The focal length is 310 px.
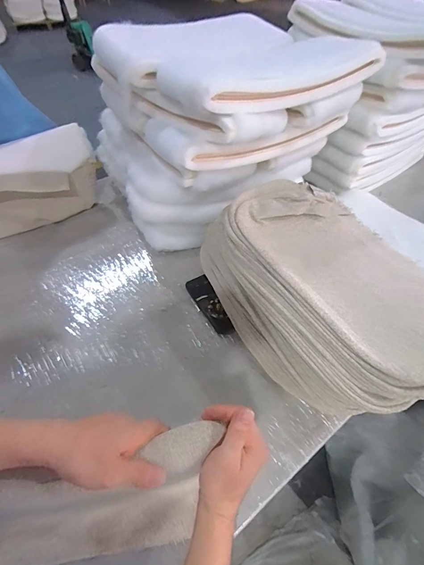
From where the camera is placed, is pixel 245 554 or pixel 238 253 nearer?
pixel 238 253

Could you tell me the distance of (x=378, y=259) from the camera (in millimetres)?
608

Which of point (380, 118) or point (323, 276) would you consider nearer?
point (323, 276)

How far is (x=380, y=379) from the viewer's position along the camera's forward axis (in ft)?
1.490

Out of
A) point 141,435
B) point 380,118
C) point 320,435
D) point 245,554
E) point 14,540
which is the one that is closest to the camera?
point 141,435

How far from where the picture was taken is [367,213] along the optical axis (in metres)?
0.823

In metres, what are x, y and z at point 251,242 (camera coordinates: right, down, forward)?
(0.072, -0.074, 0.569)

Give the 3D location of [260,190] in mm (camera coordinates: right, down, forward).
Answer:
(105, -198, 661)

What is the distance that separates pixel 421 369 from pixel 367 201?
56.2 centimetres

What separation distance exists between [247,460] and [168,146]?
536mm

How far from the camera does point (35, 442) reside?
0.319 metres

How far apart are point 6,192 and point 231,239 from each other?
628mm

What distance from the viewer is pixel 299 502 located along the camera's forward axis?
111.5cm

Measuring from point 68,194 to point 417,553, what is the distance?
1293 millimetres

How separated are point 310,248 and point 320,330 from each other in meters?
0.188

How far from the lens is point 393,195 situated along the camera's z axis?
104.3 cm

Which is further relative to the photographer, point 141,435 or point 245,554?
point 245,554

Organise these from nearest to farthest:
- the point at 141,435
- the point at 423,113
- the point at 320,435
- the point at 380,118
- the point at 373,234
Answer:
the point at 141,435
the point at 320,435
the point at 373,234
the point at 380,118
the point at 423,113

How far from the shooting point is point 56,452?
0.322m

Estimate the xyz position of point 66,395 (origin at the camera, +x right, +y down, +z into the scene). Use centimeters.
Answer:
(-29.1, 22.5, 61.4)

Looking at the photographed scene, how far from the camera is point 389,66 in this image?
0.707 meters

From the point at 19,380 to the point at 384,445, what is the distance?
3.556 ft

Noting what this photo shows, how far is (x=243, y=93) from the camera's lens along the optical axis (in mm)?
531
